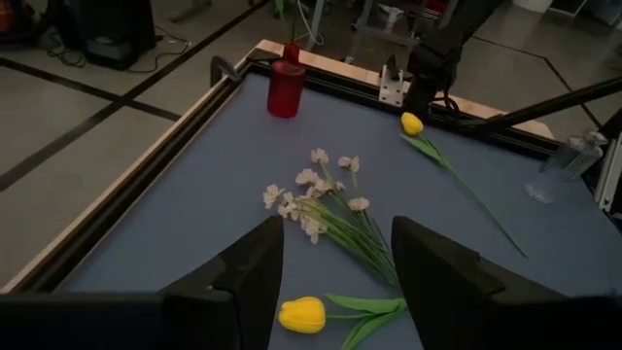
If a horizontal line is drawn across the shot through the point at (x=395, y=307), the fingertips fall above it.
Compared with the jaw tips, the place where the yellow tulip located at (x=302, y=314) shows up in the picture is lower.
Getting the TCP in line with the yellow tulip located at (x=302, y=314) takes 2.1 cm to the left and 17.3 cm down.
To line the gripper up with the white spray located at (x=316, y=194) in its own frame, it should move 0.7 cm to the left and 11.8 cm down.
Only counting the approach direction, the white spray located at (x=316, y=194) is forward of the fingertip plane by 31.2 cm.
